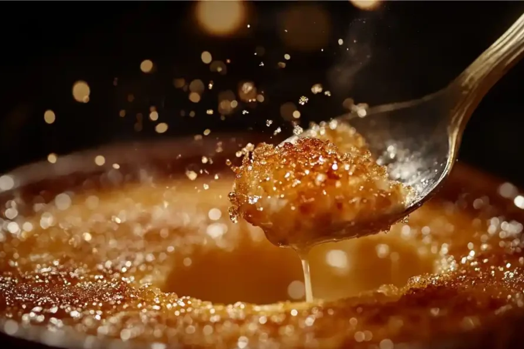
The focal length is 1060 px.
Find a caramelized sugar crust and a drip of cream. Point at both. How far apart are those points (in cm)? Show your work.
Caramelized sugar crust: pixel (316, 190), depth ≈ 17.4 cm
Drip of cream: pixel (306, 274), depth ≈ 18.5 cm
Difference across the image ≈ 1.5 cm
Depth difference = 18.5 - 17.4 = 1.1 cm
Distance = √(difference across the image² + depth difference²) = √(1.5² + 1.1²) = 1.9 cm
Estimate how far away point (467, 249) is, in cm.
19.0
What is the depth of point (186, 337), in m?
0.157
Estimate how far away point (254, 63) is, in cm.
23.0
